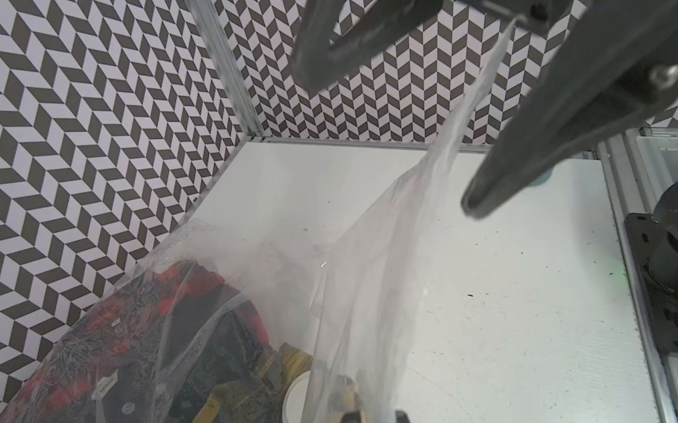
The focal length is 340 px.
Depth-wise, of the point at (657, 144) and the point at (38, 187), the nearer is the point at (38, 187).
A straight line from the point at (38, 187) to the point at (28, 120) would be seventy-nine millimetres long.
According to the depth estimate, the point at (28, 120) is four hundred thirty-two millimetres from the camera.
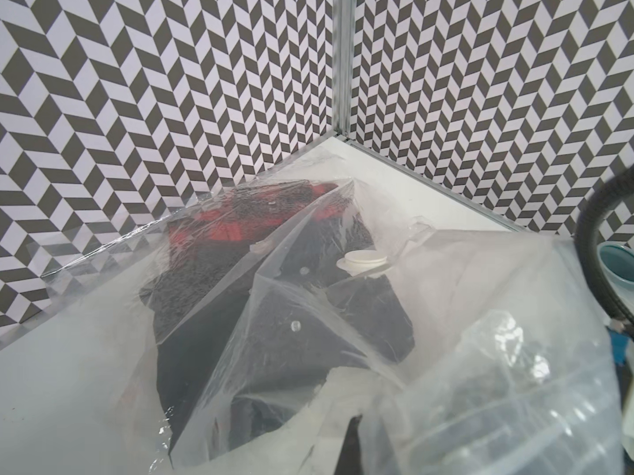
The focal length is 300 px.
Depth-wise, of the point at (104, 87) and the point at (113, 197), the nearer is the point at (104, 87).
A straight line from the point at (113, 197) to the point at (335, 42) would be four hundred seventy millimetres long.
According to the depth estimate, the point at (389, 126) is six hundred forty-six millimetres from the camera.
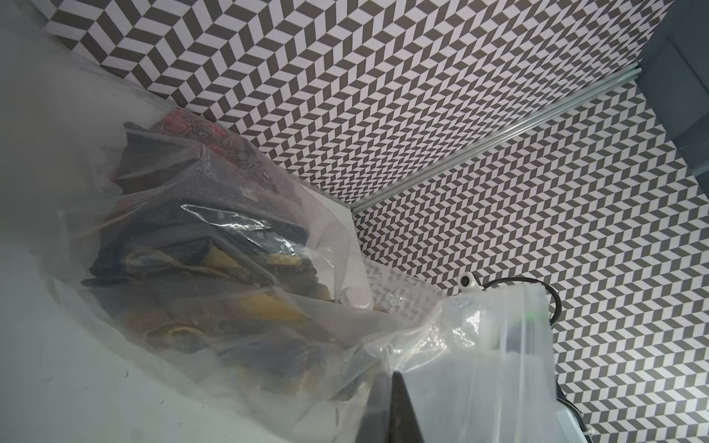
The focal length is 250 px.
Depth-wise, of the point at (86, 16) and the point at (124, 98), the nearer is the point at (86, 16).
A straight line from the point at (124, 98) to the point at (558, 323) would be one thousand forty-six millimetres long.
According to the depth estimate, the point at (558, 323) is six hundred ninety-six millimetres from the camera.
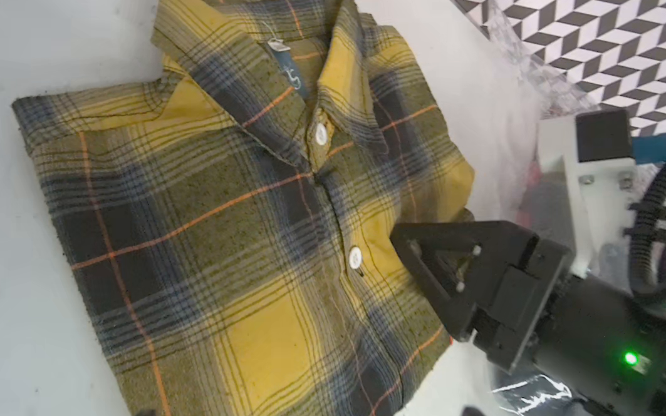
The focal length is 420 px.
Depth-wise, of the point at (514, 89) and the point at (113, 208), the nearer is the point at (113, 208).
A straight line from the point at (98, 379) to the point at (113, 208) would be seventy-nine millimetres long.
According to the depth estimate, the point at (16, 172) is one hundred eighty-eight millimetres from the camera.
